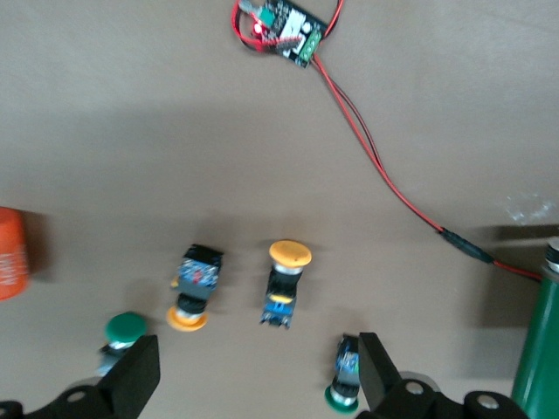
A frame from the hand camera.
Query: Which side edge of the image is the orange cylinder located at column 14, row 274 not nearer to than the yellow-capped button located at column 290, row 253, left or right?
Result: right
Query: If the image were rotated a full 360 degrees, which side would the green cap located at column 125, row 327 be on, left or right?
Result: left
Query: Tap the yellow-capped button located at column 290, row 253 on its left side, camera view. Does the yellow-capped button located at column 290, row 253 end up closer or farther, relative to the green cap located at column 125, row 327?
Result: farther
